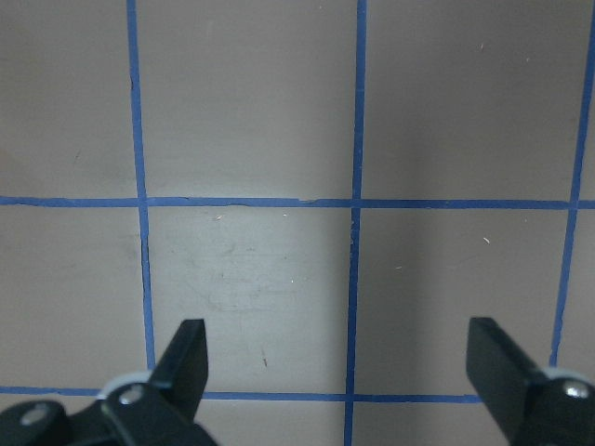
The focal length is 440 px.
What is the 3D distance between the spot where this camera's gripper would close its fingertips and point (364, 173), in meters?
0.338

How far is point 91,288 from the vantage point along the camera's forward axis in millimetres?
511

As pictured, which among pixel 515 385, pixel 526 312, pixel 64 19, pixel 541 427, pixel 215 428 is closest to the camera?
pixel 541 427

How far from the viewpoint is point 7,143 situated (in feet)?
1.576

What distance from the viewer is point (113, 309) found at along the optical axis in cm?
51.5

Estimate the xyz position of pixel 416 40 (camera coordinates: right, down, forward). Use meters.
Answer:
(0.117, -0.189, 0.453)

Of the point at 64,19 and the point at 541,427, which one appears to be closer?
the point at 541,427

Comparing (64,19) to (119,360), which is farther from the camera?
(119,360)

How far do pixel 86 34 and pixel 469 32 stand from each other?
15.78 inches

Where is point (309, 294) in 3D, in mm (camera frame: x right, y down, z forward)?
(5, 85, 507)

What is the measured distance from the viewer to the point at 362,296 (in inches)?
19.95

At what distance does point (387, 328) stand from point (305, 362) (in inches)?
4.20

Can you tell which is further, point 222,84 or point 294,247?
point 294,247

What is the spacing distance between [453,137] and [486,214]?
95 millimetres

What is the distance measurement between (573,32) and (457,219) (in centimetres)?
22.6

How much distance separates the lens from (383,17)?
0.450 metres

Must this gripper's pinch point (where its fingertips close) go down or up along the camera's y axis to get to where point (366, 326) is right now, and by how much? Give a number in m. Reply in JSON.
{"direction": "down", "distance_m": 0.086}

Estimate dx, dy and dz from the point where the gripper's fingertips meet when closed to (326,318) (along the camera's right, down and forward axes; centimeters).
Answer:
(1.4, 7.5, 35.3)

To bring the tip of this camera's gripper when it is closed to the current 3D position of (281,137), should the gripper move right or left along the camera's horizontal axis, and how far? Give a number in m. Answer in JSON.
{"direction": "left", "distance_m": 0.038}

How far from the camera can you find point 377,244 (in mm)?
495

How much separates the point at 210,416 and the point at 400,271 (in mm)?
295

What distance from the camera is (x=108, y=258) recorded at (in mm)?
504

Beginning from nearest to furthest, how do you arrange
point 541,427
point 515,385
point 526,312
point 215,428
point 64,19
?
point 541,427
point 515,385
point 64,19
point 526,312
point 215,428

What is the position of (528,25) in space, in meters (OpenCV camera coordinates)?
(0.231, -0.203, 0.448)

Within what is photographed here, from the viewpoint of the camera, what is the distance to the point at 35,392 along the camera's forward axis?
53.7 cm

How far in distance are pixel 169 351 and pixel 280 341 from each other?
0.413 metres

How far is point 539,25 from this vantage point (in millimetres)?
448
